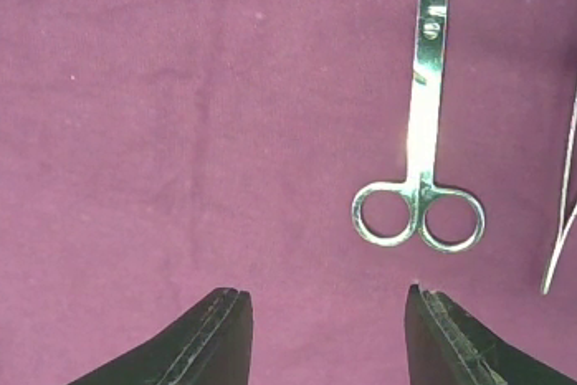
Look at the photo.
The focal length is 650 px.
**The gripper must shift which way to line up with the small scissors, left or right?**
right

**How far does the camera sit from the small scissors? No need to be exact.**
257 millimeters

